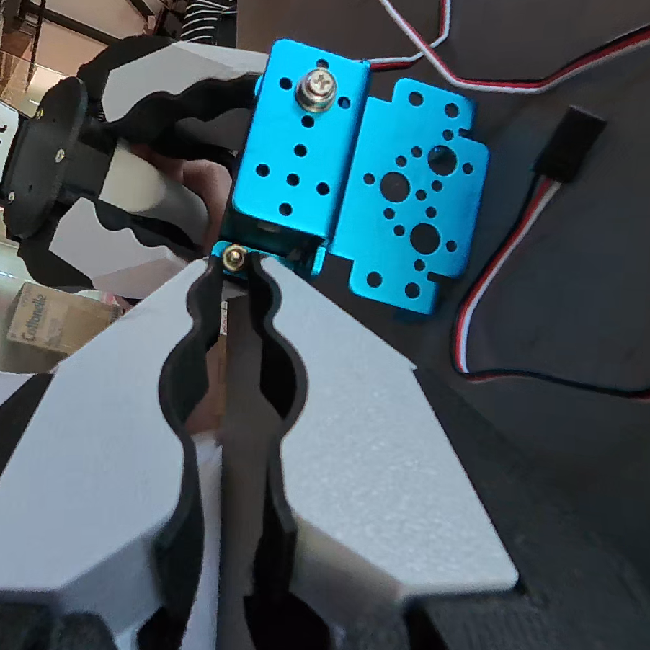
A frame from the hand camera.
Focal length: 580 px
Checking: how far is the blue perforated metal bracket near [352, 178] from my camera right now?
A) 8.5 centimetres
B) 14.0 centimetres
B
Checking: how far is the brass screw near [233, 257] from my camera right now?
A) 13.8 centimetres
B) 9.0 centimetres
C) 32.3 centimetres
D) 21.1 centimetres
A
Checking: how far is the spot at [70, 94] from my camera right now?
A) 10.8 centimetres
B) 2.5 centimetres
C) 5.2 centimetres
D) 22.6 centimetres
D
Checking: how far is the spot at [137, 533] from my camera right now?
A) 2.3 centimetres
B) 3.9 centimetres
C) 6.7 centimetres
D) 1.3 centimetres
C
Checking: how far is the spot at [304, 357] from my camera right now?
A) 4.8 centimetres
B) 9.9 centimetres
B
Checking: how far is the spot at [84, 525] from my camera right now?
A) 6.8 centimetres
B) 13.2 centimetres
A
